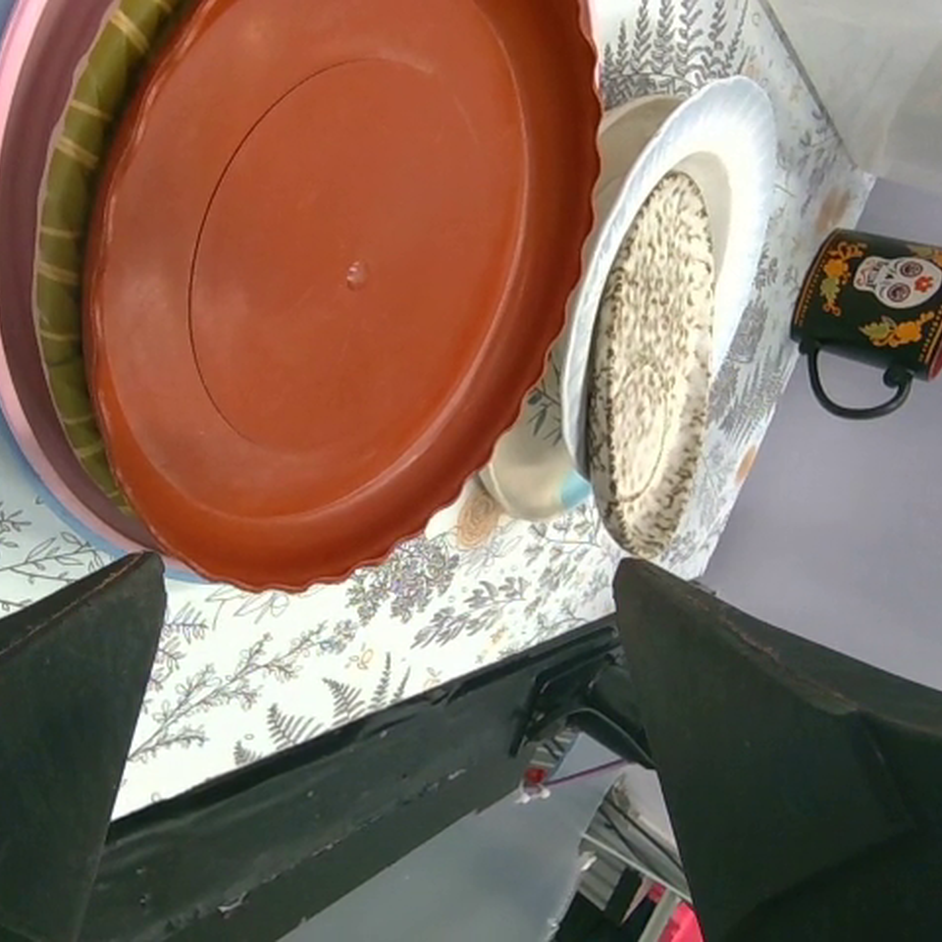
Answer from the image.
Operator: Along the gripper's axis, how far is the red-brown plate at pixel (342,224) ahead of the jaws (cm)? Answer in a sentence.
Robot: The forward distance from the fingertips along the gripper's pointing direction to the red-brown plate at pixel (342,224) is 9.3cm.
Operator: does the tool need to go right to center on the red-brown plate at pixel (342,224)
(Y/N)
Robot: N
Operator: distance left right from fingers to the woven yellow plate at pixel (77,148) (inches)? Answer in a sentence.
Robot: The left/right displacement of the woven yellow plate at pixel (77,148) relative to the tool tip is 2.1in left.
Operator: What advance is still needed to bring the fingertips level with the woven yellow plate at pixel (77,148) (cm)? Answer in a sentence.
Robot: Along the gripper's pointing direction, the woven yellow plate at pixel (77,148) lies ahead of the fingertips by 4.8cm.
